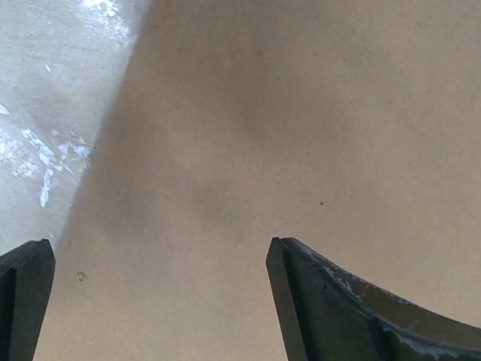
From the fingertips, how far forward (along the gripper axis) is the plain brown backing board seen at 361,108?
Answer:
About 6.4 cm, forward only.
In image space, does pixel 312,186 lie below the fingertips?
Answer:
No.
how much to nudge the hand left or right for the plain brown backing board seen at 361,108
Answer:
Roughly 8.3 cm right.
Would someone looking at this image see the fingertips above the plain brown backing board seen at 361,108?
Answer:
No.
